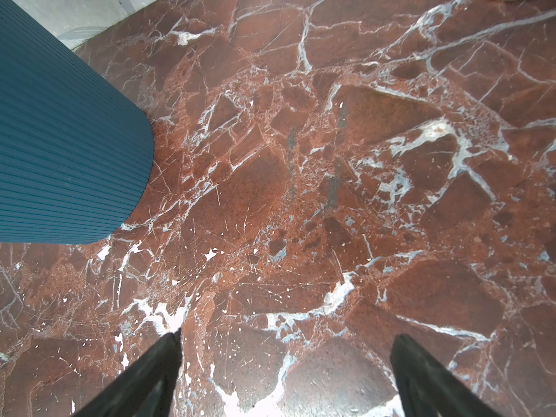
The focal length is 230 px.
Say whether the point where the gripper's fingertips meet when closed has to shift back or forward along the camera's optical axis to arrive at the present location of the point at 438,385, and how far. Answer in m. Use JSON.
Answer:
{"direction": "back", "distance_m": 0.028}

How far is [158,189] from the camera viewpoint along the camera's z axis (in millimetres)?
291

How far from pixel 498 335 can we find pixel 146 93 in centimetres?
45.1

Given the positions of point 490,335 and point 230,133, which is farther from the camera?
point 230,133

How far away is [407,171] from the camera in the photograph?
198mm

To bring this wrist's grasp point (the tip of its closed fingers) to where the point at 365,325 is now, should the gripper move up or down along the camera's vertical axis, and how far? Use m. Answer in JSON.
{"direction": "down", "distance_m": 0.036}

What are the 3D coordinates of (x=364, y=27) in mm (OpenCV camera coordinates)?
(90, -176, 243)

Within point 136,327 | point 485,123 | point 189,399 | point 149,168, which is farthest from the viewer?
point 149,168

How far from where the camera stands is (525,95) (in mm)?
180

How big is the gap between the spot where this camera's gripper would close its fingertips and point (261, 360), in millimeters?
135

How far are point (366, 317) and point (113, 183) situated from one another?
28.3 cm

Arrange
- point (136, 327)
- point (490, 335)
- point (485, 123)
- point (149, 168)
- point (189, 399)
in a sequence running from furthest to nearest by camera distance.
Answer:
point (149, 168) > point (136, 327) > point (189, 399) > point (485, 123) > point (490, 335)

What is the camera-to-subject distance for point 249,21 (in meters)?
0.301

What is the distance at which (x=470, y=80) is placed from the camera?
0.197 m

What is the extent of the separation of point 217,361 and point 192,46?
36.4cm

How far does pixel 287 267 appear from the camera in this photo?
0.216m

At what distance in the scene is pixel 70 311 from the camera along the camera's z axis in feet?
0.977

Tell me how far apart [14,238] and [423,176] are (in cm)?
38.9

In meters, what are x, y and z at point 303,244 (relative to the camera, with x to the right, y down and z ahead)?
(0.023, 0.031, 0.216)

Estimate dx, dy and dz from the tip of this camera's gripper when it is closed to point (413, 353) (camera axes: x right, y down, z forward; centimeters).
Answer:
(4.4, -0.4, -1.5)

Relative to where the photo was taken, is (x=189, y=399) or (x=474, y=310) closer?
(x=474, y=310)

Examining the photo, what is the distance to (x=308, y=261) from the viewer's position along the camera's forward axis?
21.0 cm

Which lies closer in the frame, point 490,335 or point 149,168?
point 490,335

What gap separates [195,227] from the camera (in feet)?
0.855

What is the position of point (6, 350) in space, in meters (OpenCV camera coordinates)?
(-0.364, 0.177, 0.321)

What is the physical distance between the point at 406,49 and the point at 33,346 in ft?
1.772

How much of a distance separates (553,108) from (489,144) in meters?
0.048
